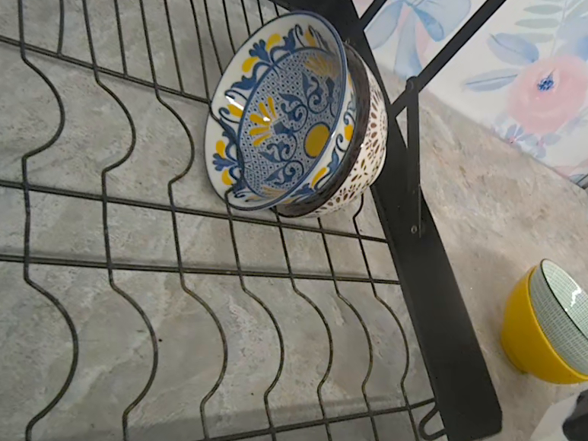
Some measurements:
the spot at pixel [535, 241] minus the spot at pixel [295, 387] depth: 0.280 meters
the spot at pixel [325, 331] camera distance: 0.338 meters
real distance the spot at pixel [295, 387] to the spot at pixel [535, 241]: 0.414 meters
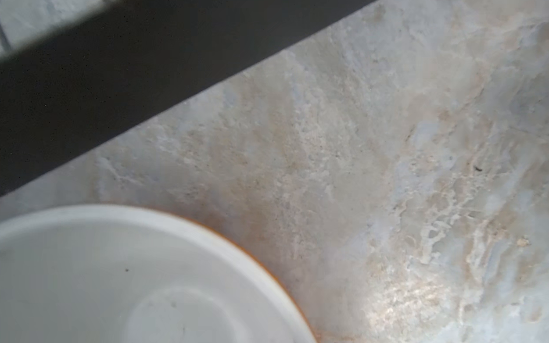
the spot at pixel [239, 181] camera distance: 0.126 meters
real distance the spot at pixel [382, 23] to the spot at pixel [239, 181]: 0.086 meters
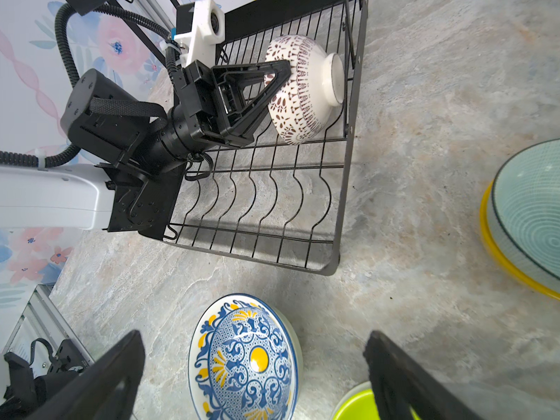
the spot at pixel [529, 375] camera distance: 0.216 meters
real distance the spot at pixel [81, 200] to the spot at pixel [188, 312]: 0.209 meters
